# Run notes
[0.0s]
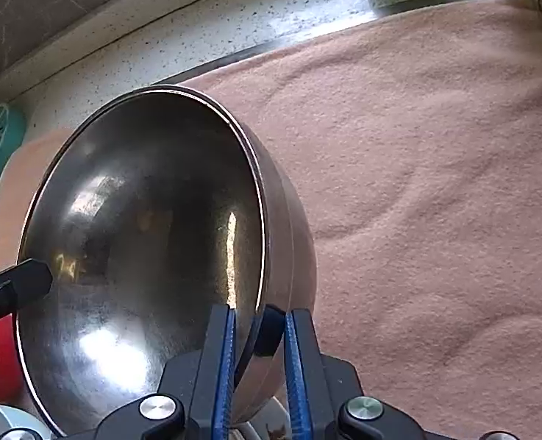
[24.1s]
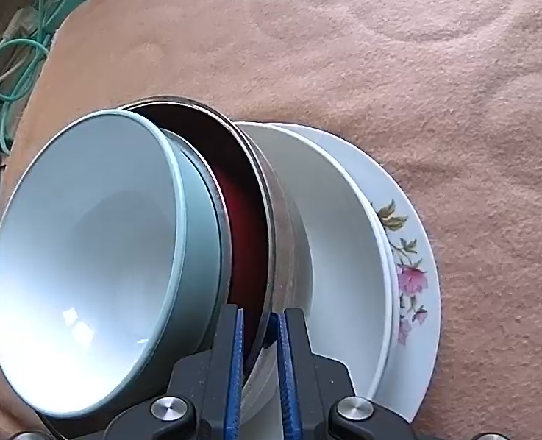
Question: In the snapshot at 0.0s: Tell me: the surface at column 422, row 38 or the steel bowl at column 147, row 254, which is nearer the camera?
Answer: The steel bowl at column 147, row 254

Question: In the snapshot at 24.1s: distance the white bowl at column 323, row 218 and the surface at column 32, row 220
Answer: 12.5 cm

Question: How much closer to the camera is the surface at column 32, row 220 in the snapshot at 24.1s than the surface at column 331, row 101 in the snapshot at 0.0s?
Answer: 10.9 cm

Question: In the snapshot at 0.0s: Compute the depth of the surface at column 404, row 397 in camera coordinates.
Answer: 21.7 cm

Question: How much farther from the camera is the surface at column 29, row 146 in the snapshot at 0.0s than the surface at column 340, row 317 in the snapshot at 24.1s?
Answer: 28.5 cm

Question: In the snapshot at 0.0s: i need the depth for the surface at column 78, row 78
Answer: 51.9 cm

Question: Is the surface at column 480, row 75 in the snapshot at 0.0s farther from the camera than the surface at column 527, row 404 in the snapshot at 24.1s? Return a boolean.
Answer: True

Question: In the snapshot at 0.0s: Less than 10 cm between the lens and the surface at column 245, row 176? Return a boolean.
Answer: False

